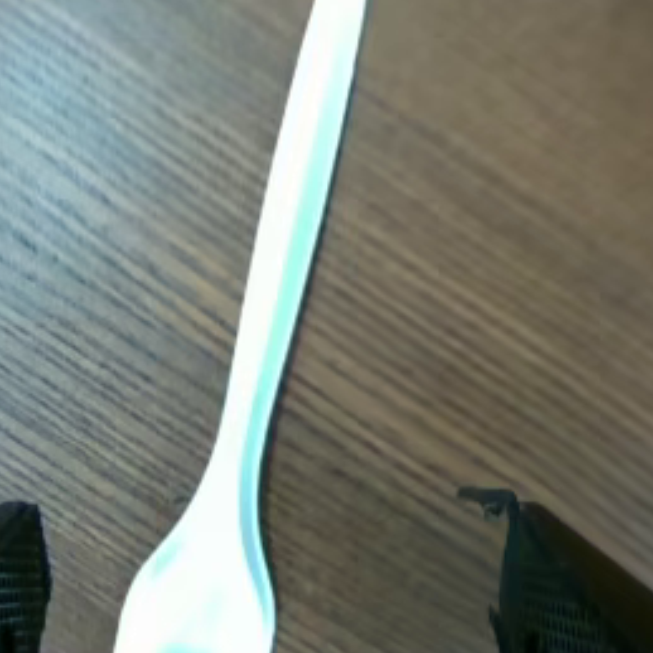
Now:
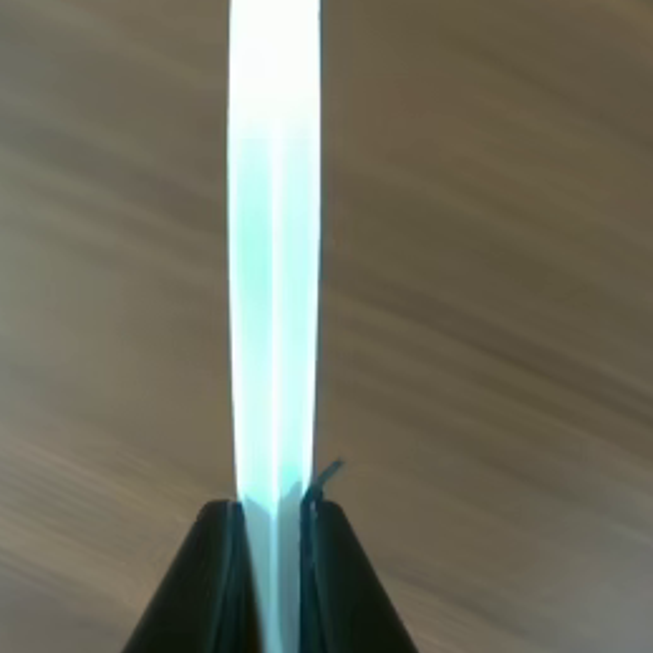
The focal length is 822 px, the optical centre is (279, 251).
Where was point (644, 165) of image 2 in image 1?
out of view
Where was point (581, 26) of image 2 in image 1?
out of view
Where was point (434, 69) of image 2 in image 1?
out of view
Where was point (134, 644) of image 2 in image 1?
on the gripper
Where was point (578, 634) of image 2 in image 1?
out of view
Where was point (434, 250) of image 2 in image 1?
out of view
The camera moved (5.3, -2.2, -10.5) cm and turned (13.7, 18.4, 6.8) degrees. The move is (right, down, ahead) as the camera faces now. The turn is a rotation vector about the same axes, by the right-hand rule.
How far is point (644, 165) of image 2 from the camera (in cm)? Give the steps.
Same point in image 1: out of view, so can't triangulate
Depth ≈ 38.7 cm
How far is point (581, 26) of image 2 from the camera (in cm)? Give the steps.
Same point in image 1: out of view, so can't triangulate
Depth ≈ 41.2 cm
